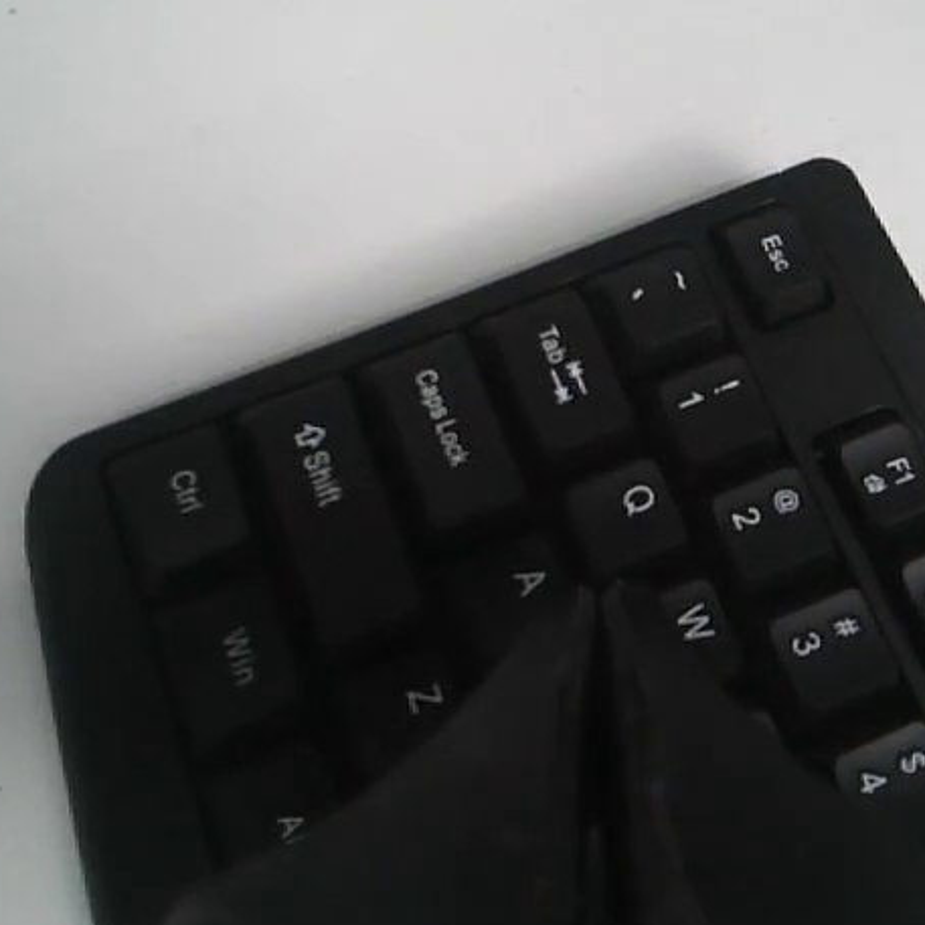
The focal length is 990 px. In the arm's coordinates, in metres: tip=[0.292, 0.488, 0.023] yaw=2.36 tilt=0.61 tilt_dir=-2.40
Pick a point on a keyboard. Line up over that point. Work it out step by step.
Keyboard: at (717, 407)
Spot straight below the gripper: (581, 704)
Offset right in the image ≈ 0.019 m
Offset up in the image ≈ 0.042 m
Image right, in the arm's axes = (cos(yaw), sin(yaw)) = (cos(2.36), sin(2.36)) = (-0.710, 0.704)
Image up, in the arm's axes = (-sin(yaw), cos(yaw)) = (-0.704, -0.710)
Move = offset right * image right + offset up * image up = 0.019 * (-0.710, 0.704) + 0.042 * (-0.704, -0.710) = (-0.043, -0.016) m
New position = tip + move = (0.292, 0.488) + (-0.043, -0.016) = (0.249, 0.472) m
Distance to move = sqrt((-0.043)^2 + (-0.016)^2) = 0.046 m
Lined up to begin with (within 0.02 m)? 0.046 >= 0.02, so no
